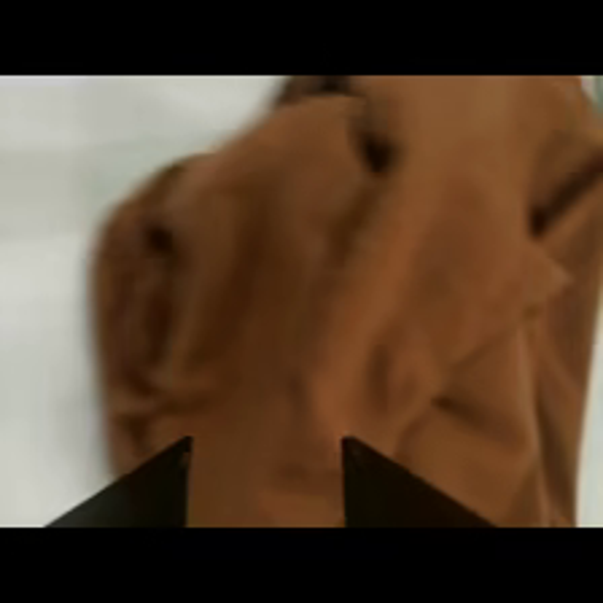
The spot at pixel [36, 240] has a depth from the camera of 0.276 metres.
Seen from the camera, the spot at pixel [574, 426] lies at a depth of 0.307 metres.
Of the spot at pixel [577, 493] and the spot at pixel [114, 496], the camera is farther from the spot at pixel [577, 493].
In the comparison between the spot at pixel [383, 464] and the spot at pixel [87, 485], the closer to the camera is the spot at pixel [383, 464].
